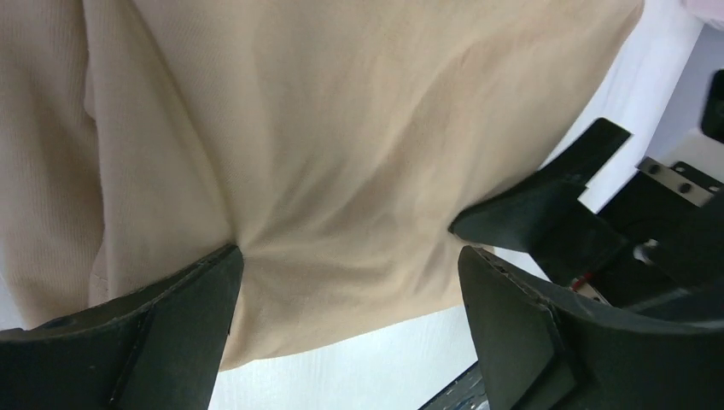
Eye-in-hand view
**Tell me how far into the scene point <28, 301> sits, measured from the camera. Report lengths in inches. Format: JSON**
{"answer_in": 4.4}

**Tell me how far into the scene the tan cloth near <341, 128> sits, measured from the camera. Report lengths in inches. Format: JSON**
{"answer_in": 5.9}

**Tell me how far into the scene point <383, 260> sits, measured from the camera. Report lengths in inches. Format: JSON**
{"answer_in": 7.9}

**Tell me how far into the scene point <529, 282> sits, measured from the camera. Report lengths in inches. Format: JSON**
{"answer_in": 4.0}

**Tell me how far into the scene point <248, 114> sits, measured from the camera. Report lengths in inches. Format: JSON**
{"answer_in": 4.8}

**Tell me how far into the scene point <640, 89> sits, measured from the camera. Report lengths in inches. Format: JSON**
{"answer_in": 17.0}

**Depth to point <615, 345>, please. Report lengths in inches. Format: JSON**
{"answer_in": 2.4}

